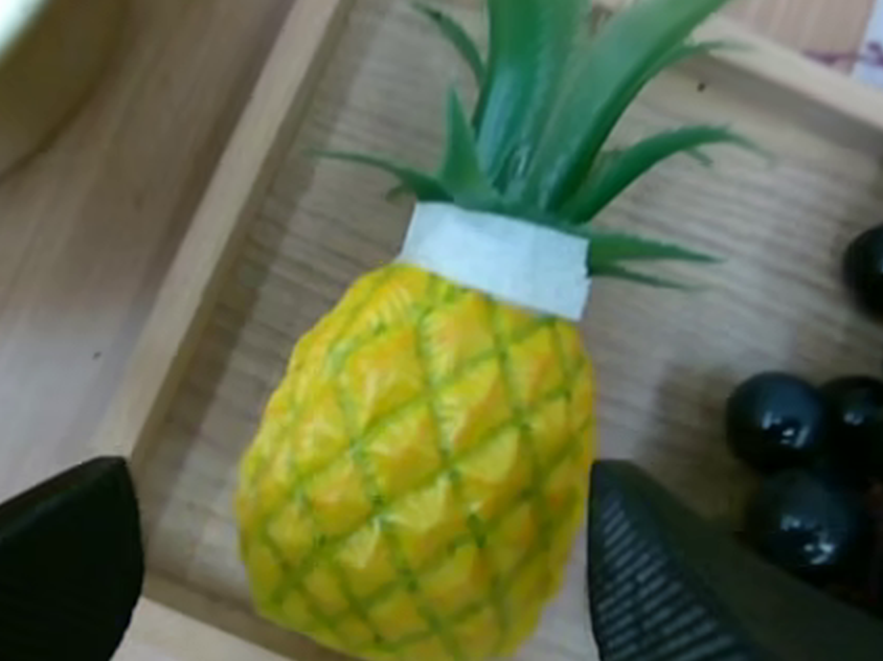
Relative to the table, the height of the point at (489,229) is 2.4 inches.
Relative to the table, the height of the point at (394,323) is 2.3 inches.
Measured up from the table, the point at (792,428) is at 1.4 inches.
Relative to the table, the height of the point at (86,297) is 0.0 inches.
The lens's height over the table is 7.4 inches.
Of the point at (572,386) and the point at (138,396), the point at (138,396) is lower.
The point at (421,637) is 2.4 inches above the table.
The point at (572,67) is 2.4 inches above the table.
